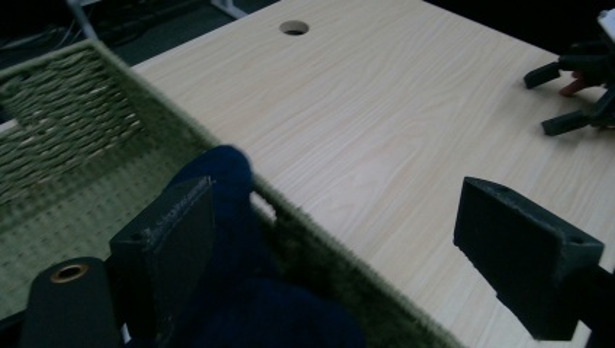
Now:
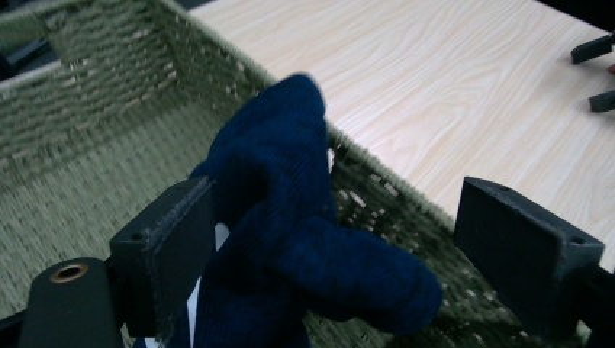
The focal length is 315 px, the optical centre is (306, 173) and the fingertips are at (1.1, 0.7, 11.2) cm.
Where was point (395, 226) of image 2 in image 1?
[335, 277]
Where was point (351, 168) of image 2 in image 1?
[289, 224]
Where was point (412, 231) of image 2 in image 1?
[348, 283]
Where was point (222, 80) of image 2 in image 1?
[175, 134]
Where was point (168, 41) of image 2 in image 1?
[126, 95]
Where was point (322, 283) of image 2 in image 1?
out of view
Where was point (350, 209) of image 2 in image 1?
[298, 258]
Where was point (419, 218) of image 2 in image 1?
[350, 274]
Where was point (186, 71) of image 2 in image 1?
[146, 122]
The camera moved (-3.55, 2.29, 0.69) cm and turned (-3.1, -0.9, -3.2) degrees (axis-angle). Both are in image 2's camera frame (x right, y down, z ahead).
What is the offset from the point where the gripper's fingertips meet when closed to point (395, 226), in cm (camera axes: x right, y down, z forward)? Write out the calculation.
Same point in image 1: (335, 277)
Lens distortion: small
With the camera's turn undone = (335, 277) rotated by (3.1, 0.9, 3.2) degrees = (334, 260)
Disparity in x = 334 - 395 = -61 px
Pixels from centre = 334 - 306 = 28 px
Depth = (focal length * move right - pixels from centre * move ahead) / disparity = (315 * (-3.55) - 28 * 0.69) / (-61) = (-1118.25 - 19.32) / (-61) = -1137.57 / (-61) = 18.6 cm
Right of the camera = (x - centre x) * depth / focal length = (395 - 306) * 18.6 / 315 = 5.3 cm
Down from the camera = (y - centre y) * depth / focal length = (226 - 173) * 18.6 / 315 = 3.1 cm
From the fingertips = (right, down, depth) - fingertips = (5.3, 3.1, 18.6) - (1.1, 0.7, 11.2) = (4.2, 2.4, 7.4) cm
Would closing now pinch that exact spot? no
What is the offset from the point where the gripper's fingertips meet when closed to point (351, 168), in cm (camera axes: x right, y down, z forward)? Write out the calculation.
Same point in image 1: (289, 224)
Lens distortion: small
With the camera's turn undone = (289, 224) rotated by (3.1, 0.9, 3.2) degrees = (292, 206)
Disparity in x = 292 - 351 = -59 px
Pixels from centre = 292 - 306 = -14 px
Depth = (focal length * move right - pixels from centre * move ahead) / disparity = (315 * (-3.55) - (-14) * 0.69) / (-59) = (-1118.25 - (-9.66)) / (-59) = -1108.59 / (-59) = 18.8 cm
Right of the camera = (x - centre x) * depth / focal length = (351 - 306) * 18.8 / 315 = 2.7 cm
Down from the camera = (y - centre y) * depth / focal length = (168 - 173) * 18.8 / 315 = -0.3 cm
From the fingertips = (right, down, depth) - fingertips = (2.7, -0.3, 18.8) - (1.1, 0.7, 11.2) = (1.6, -1.0, 7.6) cm
Would closing now pinch that exact spot? no
